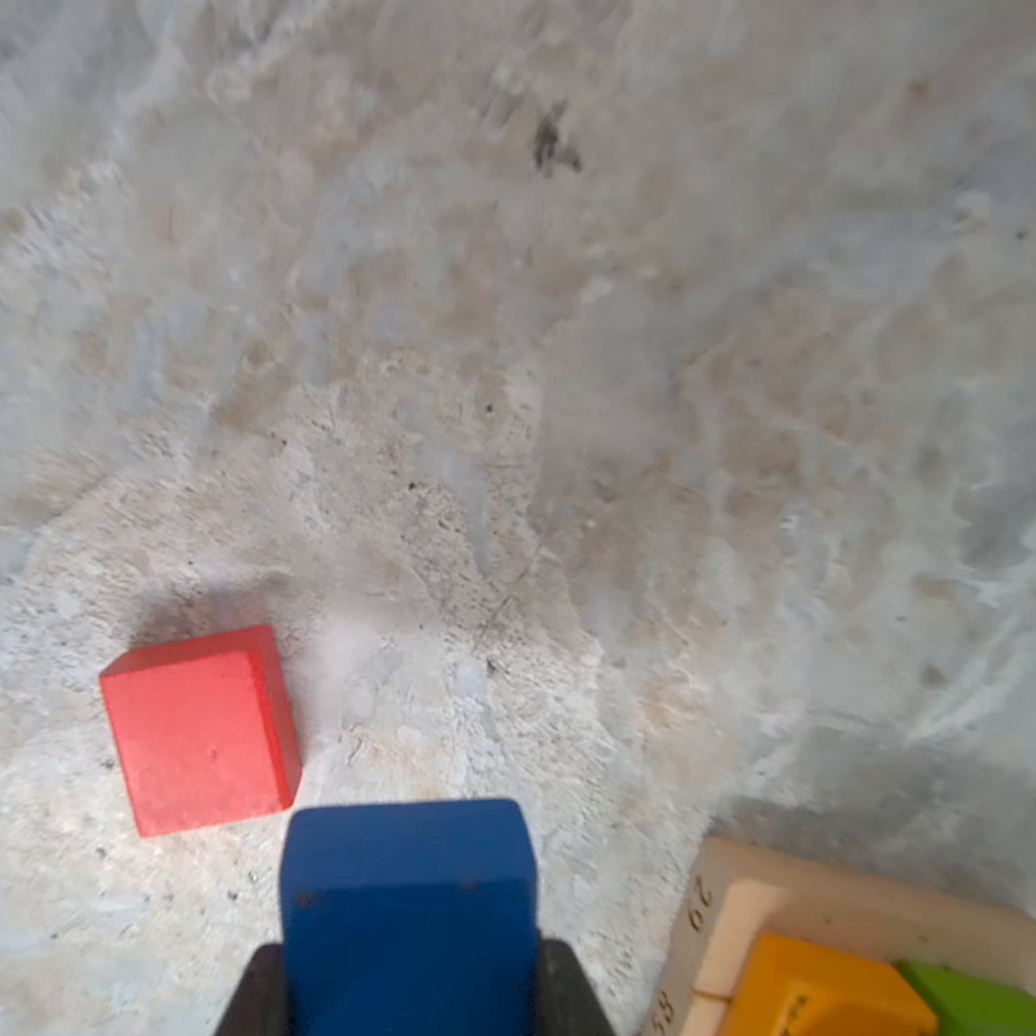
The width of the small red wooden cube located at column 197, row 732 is 0.03 metres.
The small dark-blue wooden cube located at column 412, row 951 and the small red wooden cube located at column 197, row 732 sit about 0.06 metres from each other.
